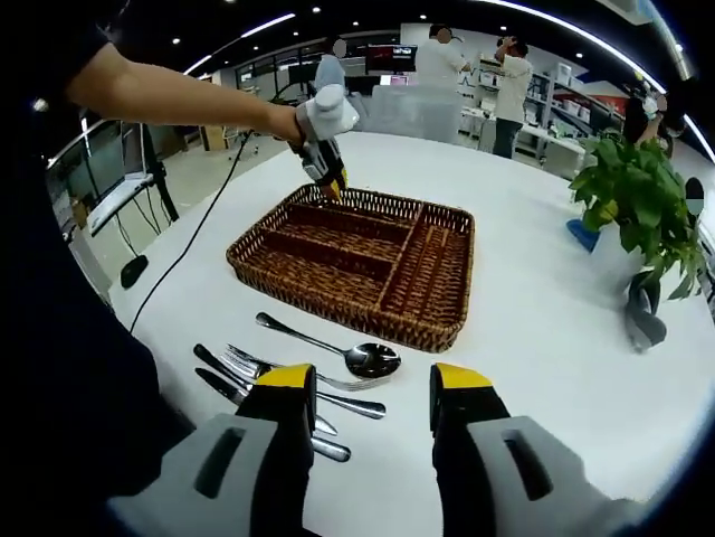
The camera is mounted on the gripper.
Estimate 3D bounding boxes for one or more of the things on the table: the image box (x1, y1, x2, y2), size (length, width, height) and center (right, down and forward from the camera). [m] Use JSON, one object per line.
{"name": "silver spoon", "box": [256, 312, 401, 378], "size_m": [0.199, 0.037, 0.028], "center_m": [-0.050, 0.087, 0.265]}

